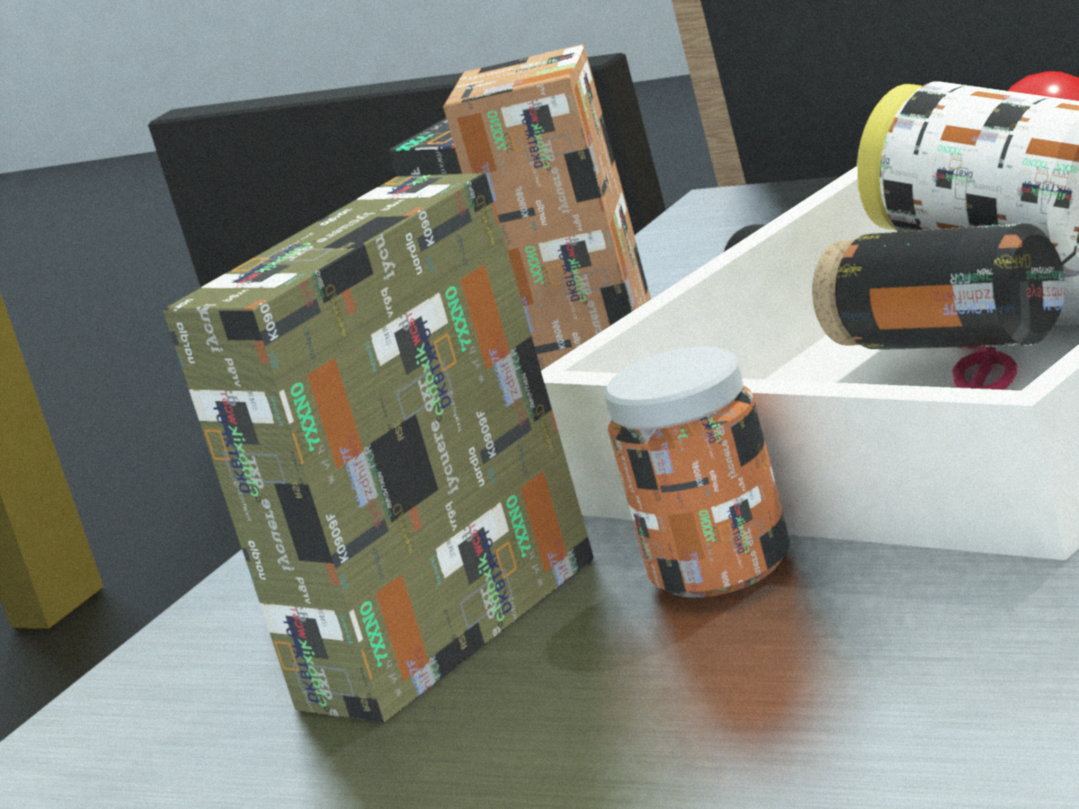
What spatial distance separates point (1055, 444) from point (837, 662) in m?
0.137

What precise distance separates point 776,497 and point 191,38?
4.259 m

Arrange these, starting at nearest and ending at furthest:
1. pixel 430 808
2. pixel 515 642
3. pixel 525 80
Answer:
pixel 430 808
pixel 515 642
pixel 525 80

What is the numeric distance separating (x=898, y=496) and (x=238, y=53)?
4.230 metres

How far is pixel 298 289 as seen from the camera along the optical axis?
115.8cm

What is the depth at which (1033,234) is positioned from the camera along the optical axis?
4.380 ft

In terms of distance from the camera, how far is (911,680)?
1111mm

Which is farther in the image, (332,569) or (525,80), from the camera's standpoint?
(525,80)

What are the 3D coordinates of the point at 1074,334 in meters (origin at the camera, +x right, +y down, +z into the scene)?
(0.284, -0.037, 1.418)

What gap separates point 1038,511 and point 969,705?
0.429 feet

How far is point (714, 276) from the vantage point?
144.2cm

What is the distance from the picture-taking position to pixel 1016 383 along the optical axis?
4.513 feet

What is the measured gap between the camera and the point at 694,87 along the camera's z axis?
286.6 centimetres

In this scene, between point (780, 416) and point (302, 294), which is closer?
point (302, 294)

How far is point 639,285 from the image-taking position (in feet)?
4.897

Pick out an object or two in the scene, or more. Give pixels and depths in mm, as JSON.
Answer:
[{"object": "box", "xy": [552, 193], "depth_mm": 1432}]

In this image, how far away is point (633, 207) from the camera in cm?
340.8

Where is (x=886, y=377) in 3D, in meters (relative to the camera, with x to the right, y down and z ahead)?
(0.186, -0.015, 1.432)
